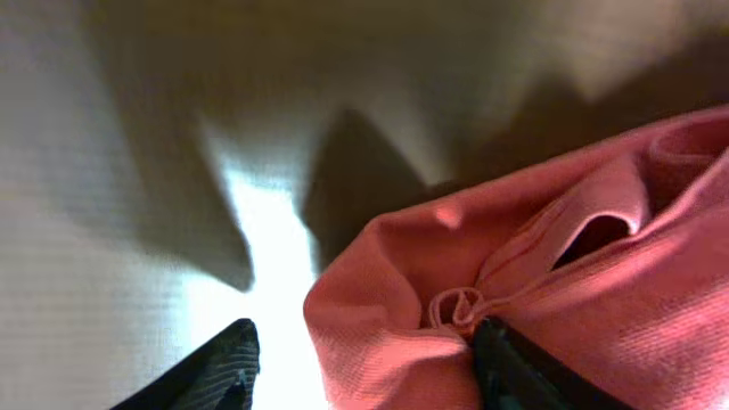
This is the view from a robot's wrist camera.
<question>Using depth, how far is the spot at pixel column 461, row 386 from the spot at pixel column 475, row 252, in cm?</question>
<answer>3.7</answer>
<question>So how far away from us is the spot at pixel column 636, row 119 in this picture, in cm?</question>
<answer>11.1</answer>
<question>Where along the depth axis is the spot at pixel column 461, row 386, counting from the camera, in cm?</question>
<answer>8.9</answer>
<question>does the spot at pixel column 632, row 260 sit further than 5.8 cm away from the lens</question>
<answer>yes</answer>
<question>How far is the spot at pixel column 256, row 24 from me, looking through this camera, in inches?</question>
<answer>2.9</answer>
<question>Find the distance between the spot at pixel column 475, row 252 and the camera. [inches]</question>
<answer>4.3</answer>
